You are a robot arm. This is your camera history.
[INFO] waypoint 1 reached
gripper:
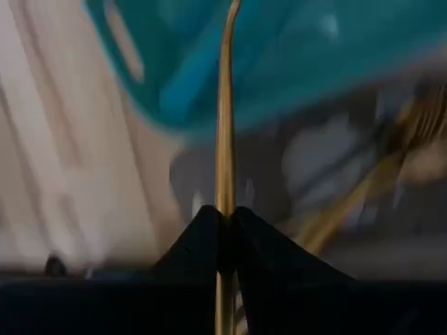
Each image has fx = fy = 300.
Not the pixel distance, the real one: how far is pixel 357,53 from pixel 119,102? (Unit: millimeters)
197 millimetres
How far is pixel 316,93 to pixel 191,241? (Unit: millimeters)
186 millimetres
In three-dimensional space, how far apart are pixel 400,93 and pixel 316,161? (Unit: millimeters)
73 millimetres
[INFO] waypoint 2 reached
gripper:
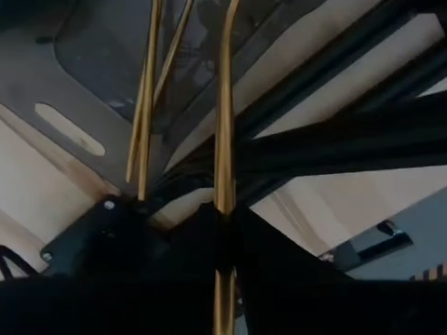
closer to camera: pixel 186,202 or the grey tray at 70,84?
the grey tray at 70,84
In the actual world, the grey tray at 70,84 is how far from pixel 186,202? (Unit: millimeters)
154 millimetres
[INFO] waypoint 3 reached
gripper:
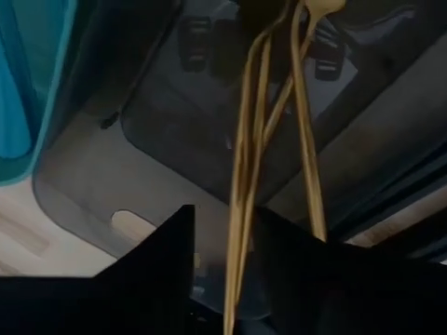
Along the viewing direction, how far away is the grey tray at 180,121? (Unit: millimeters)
202 millimetres
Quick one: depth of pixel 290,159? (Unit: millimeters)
209 millimetres
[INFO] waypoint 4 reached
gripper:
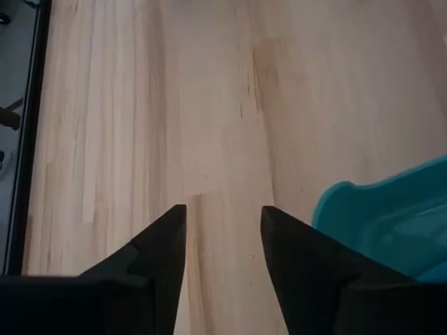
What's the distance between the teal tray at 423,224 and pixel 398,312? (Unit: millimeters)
187 millimetres
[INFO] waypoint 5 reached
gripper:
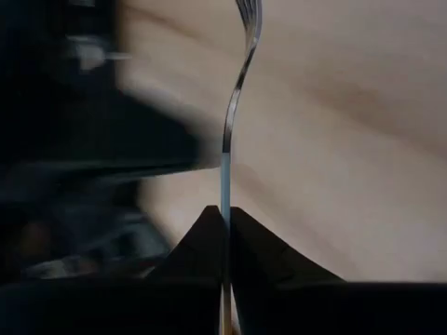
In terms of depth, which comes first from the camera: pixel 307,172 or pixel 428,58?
pixel 428,58
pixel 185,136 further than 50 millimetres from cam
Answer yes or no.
yes
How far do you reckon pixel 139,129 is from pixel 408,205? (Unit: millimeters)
194 millimetres
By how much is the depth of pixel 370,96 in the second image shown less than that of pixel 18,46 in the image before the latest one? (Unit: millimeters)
2359 millimetres
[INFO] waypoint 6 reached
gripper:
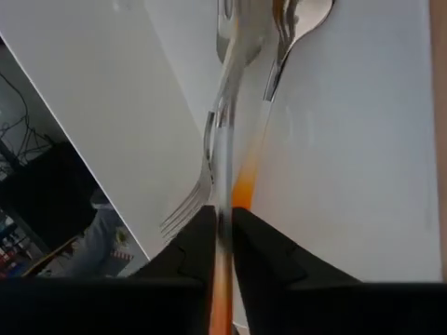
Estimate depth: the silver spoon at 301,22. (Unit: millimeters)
135 millimetres
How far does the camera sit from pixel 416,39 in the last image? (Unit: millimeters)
122 millimetres
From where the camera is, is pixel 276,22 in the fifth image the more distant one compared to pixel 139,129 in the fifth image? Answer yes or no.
yes
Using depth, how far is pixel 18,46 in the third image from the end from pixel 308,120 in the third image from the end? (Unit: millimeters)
3241 millimetres
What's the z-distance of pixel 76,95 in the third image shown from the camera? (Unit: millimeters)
198 millimetres
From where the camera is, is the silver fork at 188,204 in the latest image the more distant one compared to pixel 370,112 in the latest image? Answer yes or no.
yes
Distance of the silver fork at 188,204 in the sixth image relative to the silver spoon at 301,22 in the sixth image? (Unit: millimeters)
116 millimetres
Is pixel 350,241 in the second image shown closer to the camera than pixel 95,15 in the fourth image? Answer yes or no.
yes
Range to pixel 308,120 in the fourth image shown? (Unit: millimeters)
262 millimetres
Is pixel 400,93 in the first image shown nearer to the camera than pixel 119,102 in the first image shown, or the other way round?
pixel 400,93 in the first image shown
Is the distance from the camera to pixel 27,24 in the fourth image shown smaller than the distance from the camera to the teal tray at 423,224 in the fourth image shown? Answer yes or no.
no
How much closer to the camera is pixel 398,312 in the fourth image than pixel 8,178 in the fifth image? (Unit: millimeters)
47 millimetres
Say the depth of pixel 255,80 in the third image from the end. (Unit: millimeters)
296 millimetres
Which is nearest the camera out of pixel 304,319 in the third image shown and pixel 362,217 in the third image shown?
pixel 304,319 in the third image shown
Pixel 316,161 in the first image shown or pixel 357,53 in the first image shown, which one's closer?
pixel 357,53 in the first image shown
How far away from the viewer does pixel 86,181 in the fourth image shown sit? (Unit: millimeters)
388 millimetres
